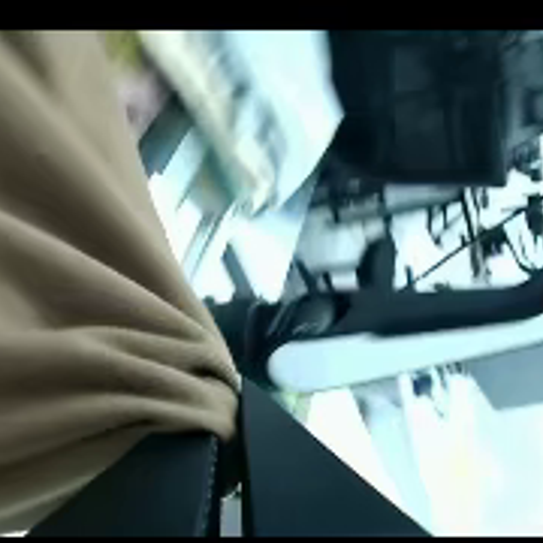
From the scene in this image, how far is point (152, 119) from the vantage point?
28.47 inches

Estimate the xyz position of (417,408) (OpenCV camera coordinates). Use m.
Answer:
(0.320, 0.301, 1.601)

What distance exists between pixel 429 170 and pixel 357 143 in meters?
0.18

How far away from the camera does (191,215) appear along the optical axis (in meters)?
0.78

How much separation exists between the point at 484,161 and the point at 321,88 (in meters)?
0.76

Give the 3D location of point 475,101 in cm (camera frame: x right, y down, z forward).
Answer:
(40.3, -33.9, 147.8)

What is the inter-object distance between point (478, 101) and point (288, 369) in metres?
1.02

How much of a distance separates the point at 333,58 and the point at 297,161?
30.77 inches

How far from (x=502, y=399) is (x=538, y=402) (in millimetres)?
105

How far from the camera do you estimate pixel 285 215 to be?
1033mm

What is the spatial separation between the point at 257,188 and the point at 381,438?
66.5 centimetres

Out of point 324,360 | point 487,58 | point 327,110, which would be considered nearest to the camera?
point 324,360

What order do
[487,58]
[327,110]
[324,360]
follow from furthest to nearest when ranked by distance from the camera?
[487,58] → [327,110] → [324,360]

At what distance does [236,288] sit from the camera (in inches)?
33.55

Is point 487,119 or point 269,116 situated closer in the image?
point 269,116

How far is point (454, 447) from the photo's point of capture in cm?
183.0

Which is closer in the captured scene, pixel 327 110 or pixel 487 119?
pixel 327 110

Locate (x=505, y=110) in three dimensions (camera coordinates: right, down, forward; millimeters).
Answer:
(464, -321, 1484)

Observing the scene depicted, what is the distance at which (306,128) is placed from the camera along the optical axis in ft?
2.78

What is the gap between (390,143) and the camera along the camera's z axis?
5.319ft

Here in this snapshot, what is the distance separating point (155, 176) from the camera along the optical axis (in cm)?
71.0

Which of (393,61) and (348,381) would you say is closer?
(348,381)

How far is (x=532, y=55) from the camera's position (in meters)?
1.44
